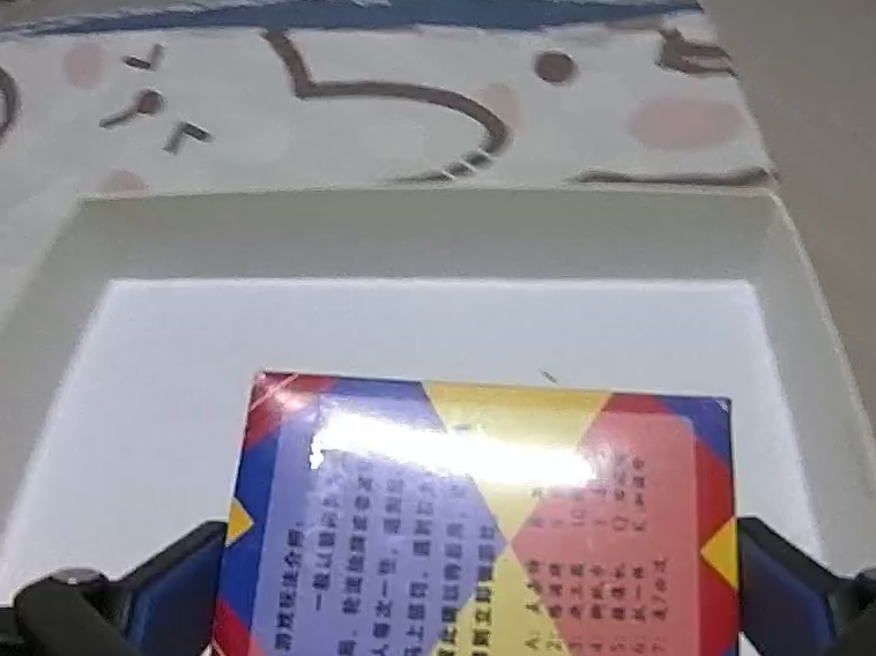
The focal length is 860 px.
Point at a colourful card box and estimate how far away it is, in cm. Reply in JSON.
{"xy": [482, 545], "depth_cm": 12.4}
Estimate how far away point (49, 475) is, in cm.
31.2
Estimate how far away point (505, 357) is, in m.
0.355
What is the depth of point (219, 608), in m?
0.116
